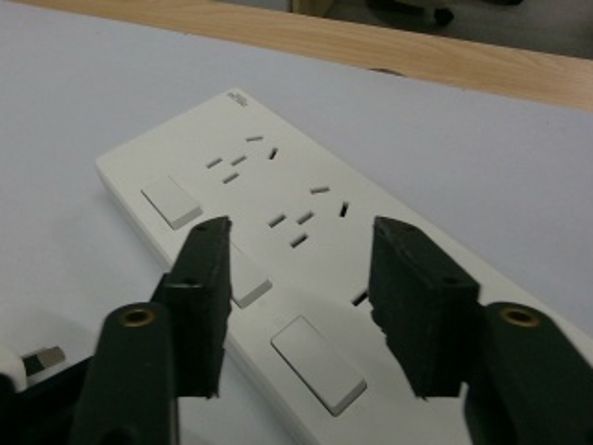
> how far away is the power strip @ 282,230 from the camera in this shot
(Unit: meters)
Its depth is about 0.15 m.
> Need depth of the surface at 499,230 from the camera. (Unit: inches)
7 in.
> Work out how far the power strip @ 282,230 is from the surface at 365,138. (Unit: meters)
My estimate is 0.10 m.
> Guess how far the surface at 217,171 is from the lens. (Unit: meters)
I'd estimate 0.17 m.
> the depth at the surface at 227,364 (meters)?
Approximately 0.15 m.
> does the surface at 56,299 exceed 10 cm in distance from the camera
Yes.
